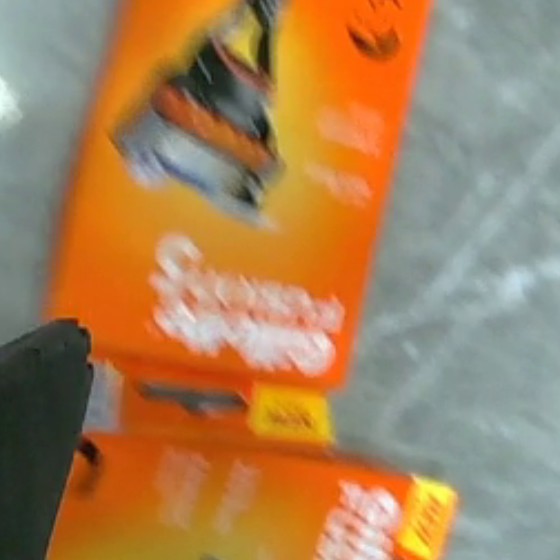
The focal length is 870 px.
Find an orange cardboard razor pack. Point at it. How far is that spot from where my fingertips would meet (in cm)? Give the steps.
Where the fingertips would meet: at (337, 344), depth ~ 14.9 cm
Orange cardboard razor pack: at (221, 225), depth ~ 27.2 cm
Forward = object depth - fingertip depth = 27.2 - 14.9 = 12.3 cm
Right of the fingertips ~ -4.1 cm
Down from the fingertips ~ -2.3 cm
Straight-line distance = sqrt(forward**2 + right**2 + down**2) = sqrt(12.3**2 + (-4.1)**2 + (-2.3)**2) = 13.2 cm
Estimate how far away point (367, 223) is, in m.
0.297
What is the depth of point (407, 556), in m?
0.316
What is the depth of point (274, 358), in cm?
28.3
